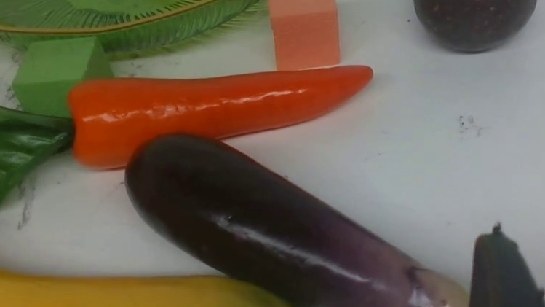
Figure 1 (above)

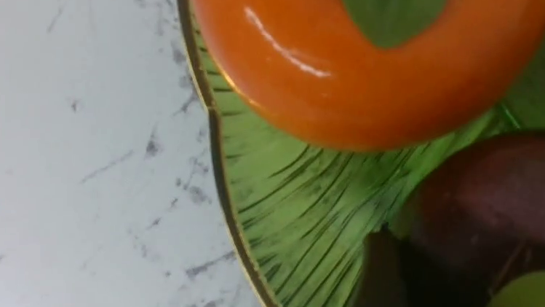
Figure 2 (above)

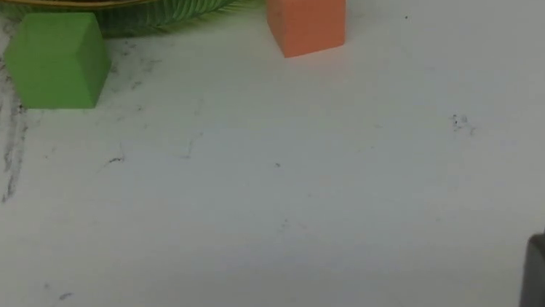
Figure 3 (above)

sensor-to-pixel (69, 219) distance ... 0.29 m
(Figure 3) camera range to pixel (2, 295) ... 0.27 m
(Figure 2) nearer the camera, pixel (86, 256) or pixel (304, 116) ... Pixel (304, 116)
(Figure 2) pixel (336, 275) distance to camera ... 0.17 m
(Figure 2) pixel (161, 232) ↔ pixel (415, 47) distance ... 0.11 m
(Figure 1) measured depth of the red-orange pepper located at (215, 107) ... 0.31 m
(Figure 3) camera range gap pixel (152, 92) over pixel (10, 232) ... 0.06 m
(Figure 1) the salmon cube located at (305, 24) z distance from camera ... 0.34 m
